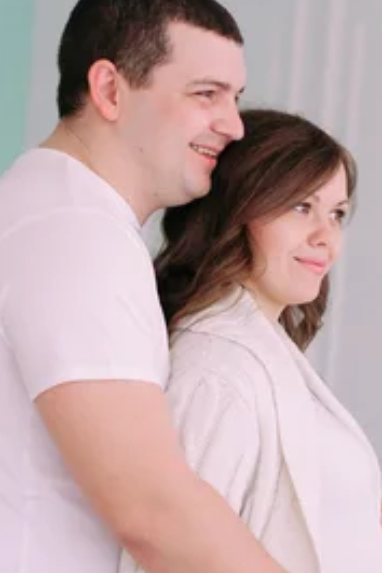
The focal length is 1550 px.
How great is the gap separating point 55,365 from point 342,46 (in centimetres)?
330

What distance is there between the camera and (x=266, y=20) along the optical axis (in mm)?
4721

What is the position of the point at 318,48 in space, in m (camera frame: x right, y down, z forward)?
(0.37, -0.70, 4.57)

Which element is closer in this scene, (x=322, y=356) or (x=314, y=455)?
(x=314, y=455)

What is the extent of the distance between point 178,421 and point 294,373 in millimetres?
151

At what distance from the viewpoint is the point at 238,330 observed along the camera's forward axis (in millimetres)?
1572

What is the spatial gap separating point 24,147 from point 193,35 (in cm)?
391

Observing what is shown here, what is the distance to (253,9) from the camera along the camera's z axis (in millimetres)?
4751

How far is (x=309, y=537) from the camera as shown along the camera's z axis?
4.83ft

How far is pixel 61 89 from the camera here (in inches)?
61.9

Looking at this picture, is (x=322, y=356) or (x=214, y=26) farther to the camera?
(x=322, y=356)

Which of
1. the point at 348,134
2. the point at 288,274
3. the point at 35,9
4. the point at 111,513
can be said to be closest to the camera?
the point at 111,513

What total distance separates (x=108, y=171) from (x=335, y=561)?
0.45 m

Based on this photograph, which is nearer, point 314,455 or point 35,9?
point 314,455

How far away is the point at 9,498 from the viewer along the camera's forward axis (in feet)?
4.68

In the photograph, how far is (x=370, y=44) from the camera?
4433 mm

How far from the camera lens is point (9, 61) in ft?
17.6

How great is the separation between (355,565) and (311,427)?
15 centimetres

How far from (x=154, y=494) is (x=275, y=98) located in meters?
3.41

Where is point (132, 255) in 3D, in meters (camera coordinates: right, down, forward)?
(-0.05, -0.03, 1.41)

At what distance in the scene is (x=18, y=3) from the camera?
537 cm

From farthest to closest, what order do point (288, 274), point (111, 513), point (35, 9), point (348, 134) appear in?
1. point (35, 9)
2. point (348, 134)
3. point (288, 274)
4. point (111, 513)

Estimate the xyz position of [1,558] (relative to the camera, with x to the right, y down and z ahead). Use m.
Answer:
(-0.17, 0.25, 1.42)
